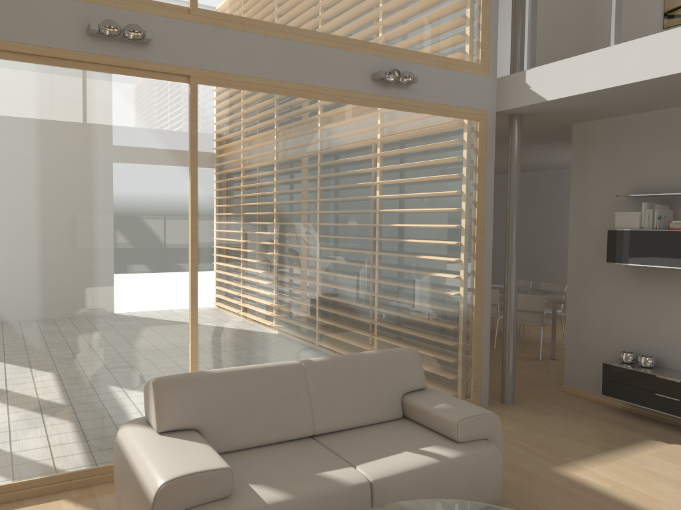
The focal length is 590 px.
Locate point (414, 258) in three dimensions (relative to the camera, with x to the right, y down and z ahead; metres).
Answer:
(0.62, 0.03, 4.94)

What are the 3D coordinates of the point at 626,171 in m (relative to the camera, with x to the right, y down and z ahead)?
(2.62, -0.77, 5.42)

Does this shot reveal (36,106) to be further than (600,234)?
No

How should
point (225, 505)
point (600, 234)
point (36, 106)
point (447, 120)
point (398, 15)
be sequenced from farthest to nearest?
point (600, 234) > point (447, 120) > point (398, 15) > point (36, 106) > point (225, 505)

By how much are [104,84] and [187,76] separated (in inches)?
21.2

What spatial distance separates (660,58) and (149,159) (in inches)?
137

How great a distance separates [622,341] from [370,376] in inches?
118

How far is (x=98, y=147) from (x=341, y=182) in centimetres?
175

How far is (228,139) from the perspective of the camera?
407cm

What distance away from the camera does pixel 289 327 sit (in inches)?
173

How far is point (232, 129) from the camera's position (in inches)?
161

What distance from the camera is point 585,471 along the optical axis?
4048 mm

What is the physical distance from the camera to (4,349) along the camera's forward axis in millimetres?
3473

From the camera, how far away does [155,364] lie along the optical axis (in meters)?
3.92

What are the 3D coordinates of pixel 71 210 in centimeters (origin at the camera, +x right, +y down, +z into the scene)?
(-165, -28, 362)

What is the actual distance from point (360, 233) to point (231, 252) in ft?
3.50

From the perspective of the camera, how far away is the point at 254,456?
3154 millimetres

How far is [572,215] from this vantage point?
19.5 ft

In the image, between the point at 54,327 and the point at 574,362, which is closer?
the point at 54,327

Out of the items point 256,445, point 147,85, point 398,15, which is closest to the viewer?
point 256,445

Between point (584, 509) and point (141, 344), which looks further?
point (141, 344)

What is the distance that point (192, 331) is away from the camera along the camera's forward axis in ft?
13.2

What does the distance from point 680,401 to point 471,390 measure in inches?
65.2
